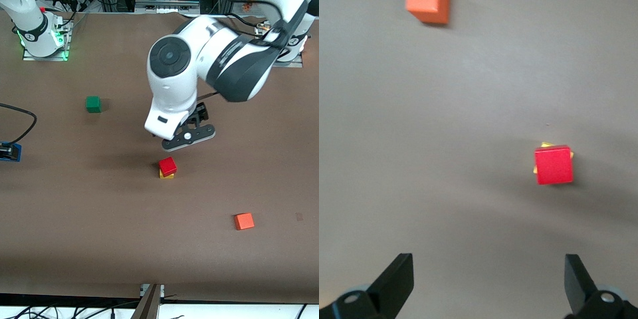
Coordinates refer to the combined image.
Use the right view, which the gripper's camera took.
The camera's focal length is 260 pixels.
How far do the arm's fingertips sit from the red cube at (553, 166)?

About 21.4 centimetres

